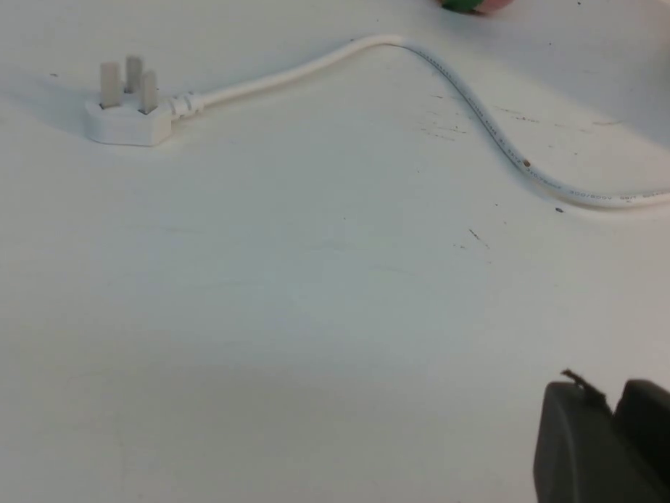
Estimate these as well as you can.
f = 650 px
Prompt: i need the depth for point (279,424)
Response: approximately 8.2 in

Prompt: checking depth order, point (640,260) or point (290,225) nearer the camera?
Response: point (290,225)

Prompt: Is the camera closer to the plug @ (127,112) than to point (228,337)? True or false?
Response: false

Prompt: what is distance of point (65,476) to the camera
Response: approximately 7.1 in

Prompt: Find the distance between the plug @ (127,112) and point (65,476).
Response: approximately 6.2 in

Prompt: Point (88,14) or point (378,285), which one's closer?
Response: point (378,285)

